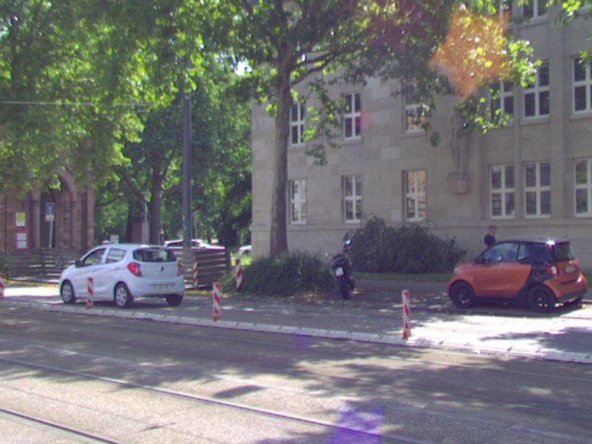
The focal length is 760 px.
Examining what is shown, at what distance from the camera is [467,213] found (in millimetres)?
28633

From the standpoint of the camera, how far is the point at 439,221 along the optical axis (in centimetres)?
2951

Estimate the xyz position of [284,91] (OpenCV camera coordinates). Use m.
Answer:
(-0.32, -3.78, 22.77)

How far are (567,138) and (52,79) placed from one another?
26125mm

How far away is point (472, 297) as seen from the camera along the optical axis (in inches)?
659

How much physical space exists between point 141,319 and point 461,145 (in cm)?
1713

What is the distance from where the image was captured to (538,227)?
26.6 meters

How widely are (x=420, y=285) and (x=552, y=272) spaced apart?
809 cm

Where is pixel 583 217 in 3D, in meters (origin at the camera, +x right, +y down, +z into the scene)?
(9.93, -0.16, 25.97)

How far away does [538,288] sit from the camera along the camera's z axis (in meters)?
15.7

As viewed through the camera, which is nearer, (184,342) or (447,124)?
(184,342)

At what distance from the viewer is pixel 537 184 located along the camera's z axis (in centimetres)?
3323

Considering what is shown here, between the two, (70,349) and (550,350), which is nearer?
(550,350)

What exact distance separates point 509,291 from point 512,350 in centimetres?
696

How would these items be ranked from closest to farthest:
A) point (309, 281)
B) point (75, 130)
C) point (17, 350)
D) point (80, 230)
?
1. point (17, 350)
2. point (309, 281)
3. point (75, 130)
4. point (80, 230)

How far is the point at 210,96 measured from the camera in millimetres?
60225

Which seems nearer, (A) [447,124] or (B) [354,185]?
(A) [447,124]

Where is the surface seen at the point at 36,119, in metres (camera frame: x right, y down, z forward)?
(-12.81, -4.90, 38.33)

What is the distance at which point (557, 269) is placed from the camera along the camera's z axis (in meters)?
15.6

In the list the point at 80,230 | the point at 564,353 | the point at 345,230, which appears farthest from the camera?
the point at 80,230

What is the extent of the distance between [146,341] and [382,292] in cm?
1037

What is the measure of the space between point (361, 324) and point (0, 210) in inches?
1706

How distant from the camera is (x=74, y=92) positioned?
116 feet
